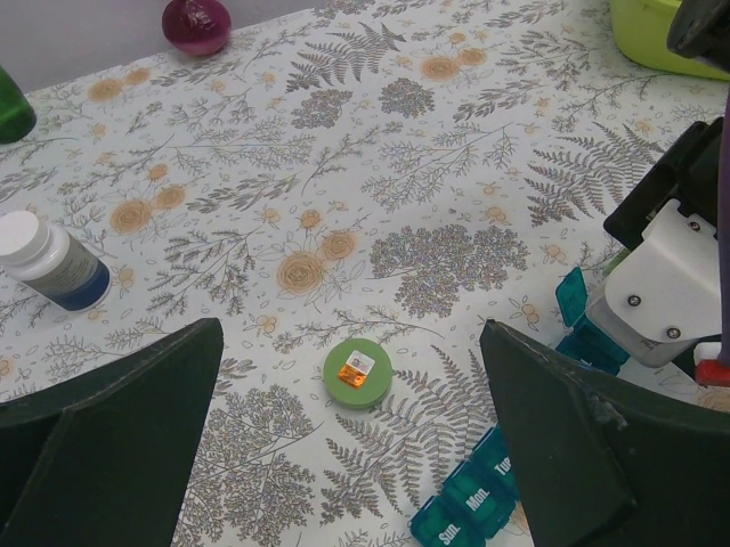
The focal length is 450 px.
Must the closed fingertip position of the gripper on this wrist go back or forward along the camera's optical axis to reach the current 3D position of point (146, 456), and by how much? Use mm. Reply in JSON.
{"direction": "back", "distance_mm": 51}

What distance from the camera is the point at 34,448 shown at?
64 mm

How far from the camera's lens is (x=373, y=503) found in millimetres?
292

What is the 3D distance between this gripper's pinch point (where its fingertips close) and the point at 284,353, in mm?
209

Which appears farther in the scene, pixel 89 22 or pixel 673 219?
pixel 89 22

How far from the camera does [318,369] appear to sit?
0.338 meters

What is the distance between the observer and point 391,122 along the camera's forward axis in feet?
1.498

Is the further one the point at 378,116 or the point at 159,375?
the point at 378,116

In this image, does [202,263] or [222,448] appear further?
[202,263]

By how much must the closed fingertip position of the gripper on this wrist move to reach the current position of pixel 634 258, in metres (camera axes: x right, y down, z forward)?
(0.122, -0.026, 0.042)

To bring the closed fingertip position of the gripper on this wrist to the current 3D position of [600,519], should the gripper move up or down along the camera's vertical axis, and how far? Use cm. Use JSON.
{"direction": "down", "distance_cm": 2.5}

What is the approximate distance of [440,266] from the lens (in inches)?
14.67

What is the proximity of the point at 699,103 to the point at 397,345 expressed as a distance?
15.43 inches

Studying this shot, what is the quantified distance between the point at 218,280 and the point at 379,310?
0.461 ft

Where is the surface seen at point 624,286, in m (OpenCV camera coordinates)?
(0.118, 0.004, 0.195)

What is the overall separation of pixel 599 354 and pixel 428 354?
117mm

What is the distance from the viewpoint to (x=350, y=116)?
1.525 feet

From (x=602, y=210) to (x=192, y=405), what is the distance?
381 mm

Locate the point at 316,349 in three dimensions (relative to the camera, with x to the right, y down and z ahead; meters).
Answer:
(-0.031, 0.055, 0.347)

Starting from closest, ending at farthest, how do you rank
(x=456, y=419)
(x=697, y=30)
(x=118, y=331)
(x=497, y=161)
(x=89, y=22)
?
(x=697, y=30) → (x=456, y=419) → (x=118, y=331) → (x=497, y=161) → (x=89, y=22)

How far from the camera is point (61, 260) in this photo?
0.331m

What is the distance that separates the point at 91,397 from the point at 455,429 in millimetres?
270

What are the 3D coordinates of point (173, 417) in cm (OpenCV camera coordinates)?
(-4.6, 3.5, 11.2)

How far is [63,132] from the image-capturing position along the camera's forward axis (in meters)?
0.489

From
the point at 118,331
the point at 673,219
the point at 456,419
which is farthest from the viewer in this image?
the point at 118,331

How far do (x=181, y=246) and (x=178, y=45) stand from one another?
10.28 inches

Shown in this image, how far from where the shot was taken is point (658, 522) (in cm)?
6.6
